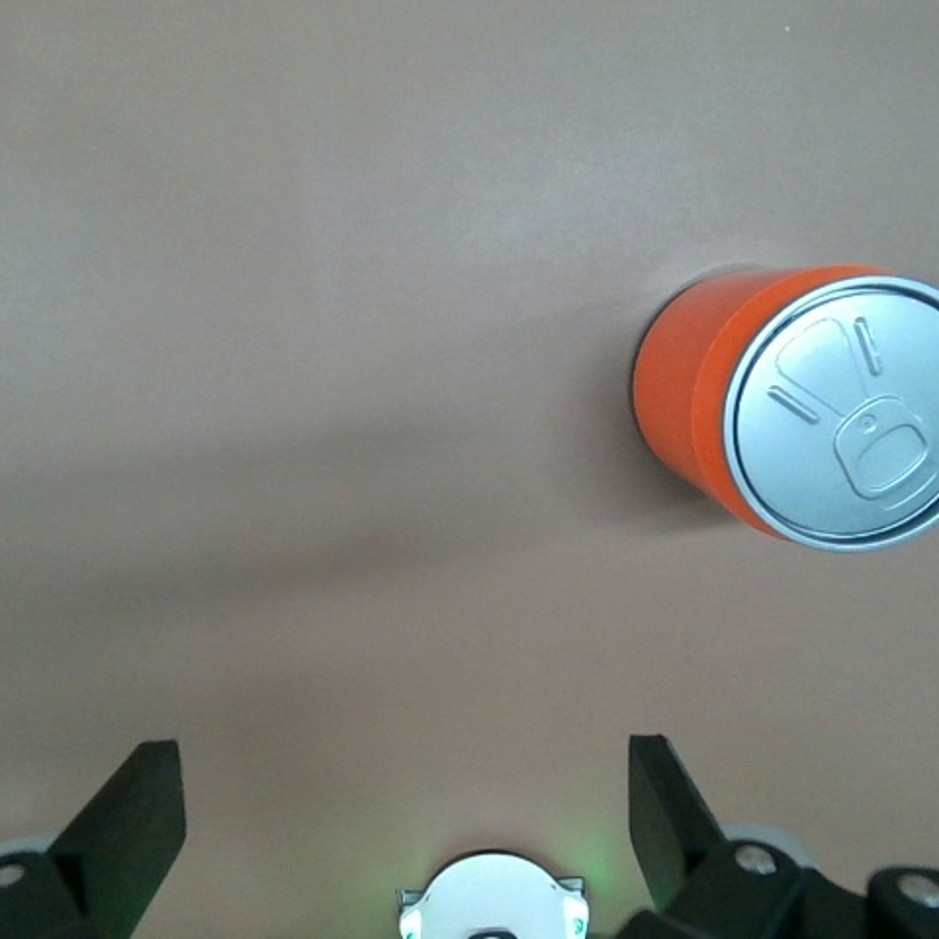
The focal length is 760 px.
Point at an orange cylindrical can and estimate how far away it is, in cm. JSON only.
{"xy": [828, 400], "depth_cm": 43.5}
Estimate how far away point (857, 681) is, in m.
0.70
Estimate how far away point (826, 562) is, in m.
0.68
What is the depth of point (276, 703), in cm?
71.6
